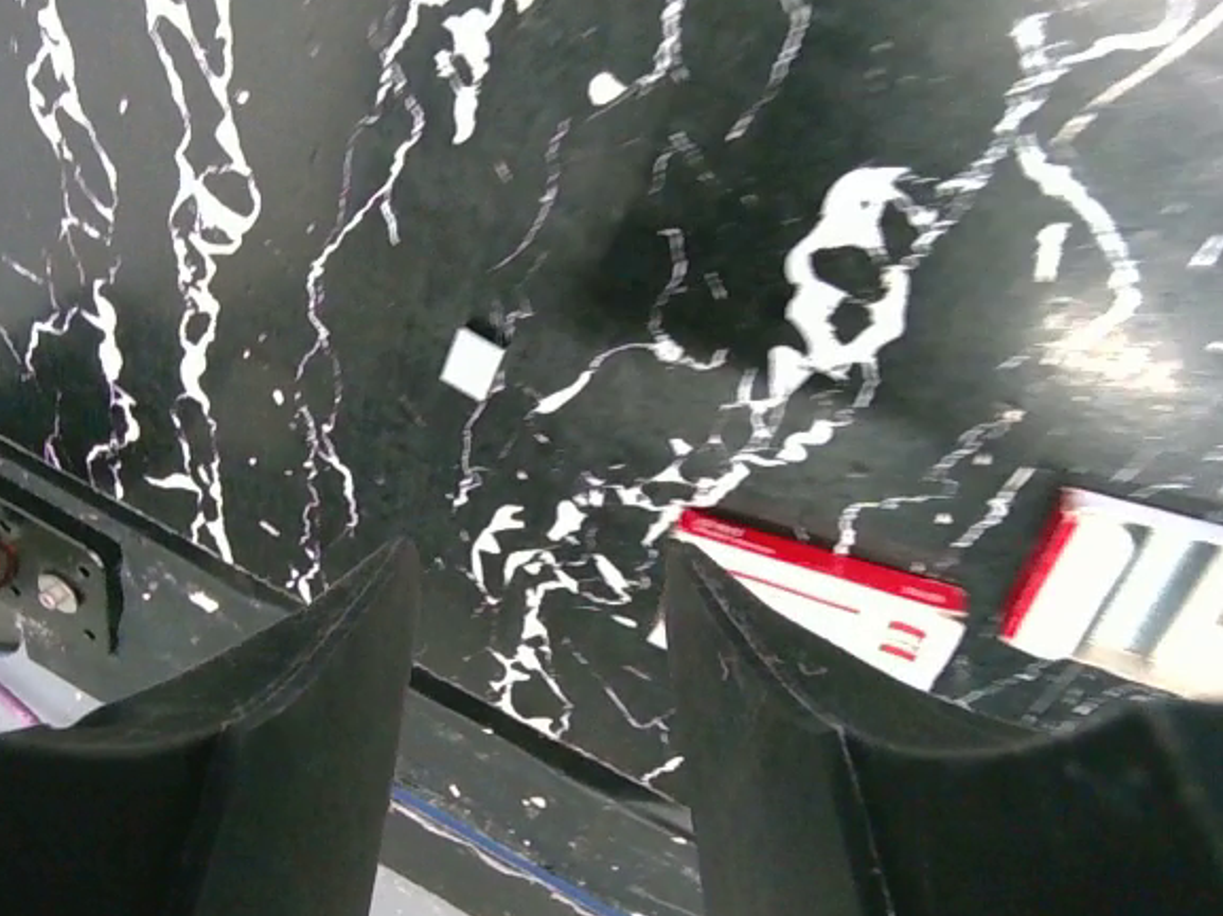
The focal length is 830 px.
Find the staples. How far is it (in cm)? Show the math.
Position in the image: (473, 363)
Edges: (448, 352), (497, 377)
Size in pixels = √((497 − 448)² + (377 − 352)²) = 55 px
Real size ≈ 1.4 cm
Depth = focal length × real size ÷ size in pixels = 830 × 1.4 ÷ 55 = 21.1 cm
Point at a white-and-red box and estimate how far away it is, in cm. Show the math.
Position in the image: (823, 594)
Edges: (683, 511), (956, 647)
Size in pixels = √((956 − 683)² + (647 − 511)²) = 305 px
Real size ≈ 7.0 cm
Depth = focal length × real size ÷ size in pixels = 830 × 7.0 ÷ 305 = 19.0 cm
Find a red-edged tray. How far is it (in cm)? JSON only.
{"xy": [1130, 586], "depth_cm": 17.9}
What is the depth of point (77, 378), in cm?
27.7
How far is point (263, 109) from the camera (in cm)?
20.0
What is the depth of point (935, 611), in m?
0.189
